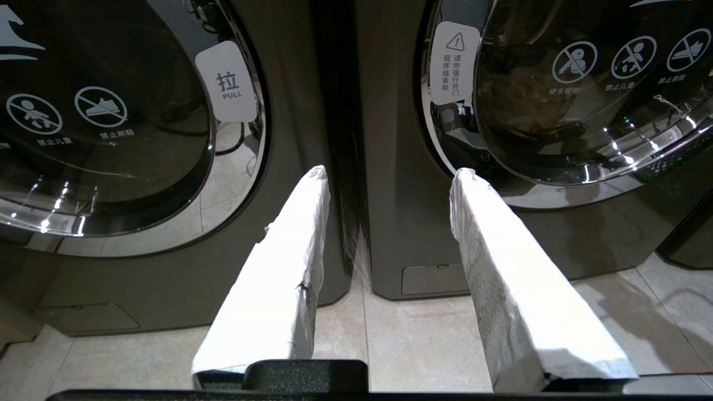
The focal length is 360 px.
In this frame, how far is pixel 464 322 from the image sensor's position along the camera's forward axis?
2.644 ft

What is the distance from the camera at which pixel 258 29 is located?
39.1cm

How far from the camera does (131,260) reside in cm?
62.0

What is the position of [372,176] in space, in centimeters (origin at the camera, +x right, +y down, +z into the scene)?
(2.4, -4.3, 57.4)

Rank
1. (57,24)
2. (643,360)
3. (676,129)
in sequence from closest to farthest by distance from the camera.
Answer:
(57,24), (676,129), (643,360)

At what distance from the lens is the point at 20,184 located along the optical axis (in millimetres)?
500

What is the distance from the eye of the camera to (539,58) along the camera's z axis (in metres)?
0.439

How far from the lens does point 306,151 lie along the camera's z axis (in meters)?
0.523

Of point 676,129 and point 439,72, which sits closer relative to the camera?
point 439,72

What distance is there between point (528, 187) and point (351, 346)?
492mm

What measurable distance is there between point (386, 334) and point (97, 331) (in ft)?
2.132

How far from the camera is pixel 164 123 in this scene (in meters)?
0.454

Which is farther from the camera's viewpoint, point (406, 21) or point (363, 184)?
point (363, 184)

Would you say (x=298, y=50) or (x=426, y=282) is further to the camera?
(x=426, y=282)

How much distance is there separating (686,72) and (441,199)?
364mm

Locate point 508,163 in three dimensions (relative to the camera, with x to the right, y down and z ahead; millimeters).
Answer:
(226, -59, 540)

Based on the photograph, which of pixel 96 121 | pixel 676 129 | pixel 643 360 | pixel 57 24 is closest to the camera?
pixel 57 24

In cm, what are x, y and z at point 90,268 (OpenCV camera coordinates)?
(-47.5, 11.7, 63.0)

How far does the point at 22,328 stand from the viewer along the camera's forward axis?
802 millimetres

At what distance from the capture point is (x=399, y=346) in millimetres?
779

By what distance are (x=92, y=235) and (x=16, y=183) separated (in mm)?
116

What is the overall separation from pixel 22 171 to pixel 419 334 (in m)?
0.747

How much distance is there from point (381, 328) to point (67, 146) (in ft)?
2.157
